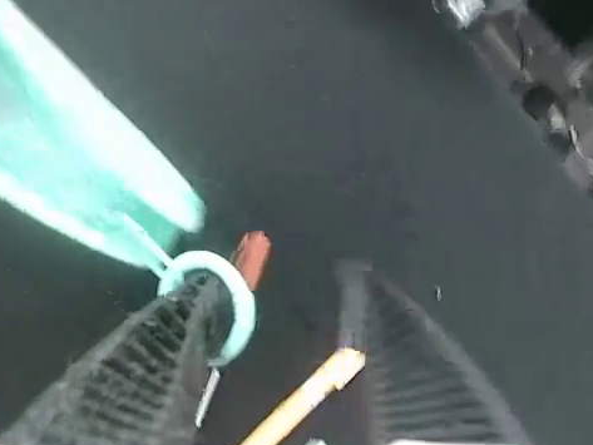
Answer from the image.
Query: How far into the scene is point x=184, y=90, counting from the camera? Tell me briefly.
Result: Relative to the camera, point x=184, y=90 sits at a depth of 354 millimeters.
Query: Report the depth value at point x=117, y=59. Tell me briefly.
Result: Relative to the camera, point x=117, y=59 sits at a depth of 344 millimeters.
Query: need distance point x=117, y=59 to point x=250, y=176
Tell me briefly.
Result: Straight-line distance, point x=117, y=59 to point x=250, y=176: 108 millimeters.
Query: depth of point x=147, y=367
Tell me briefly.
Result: Seen from the camera, point x=147, y=367 lies at a depth of 99 millimeters.
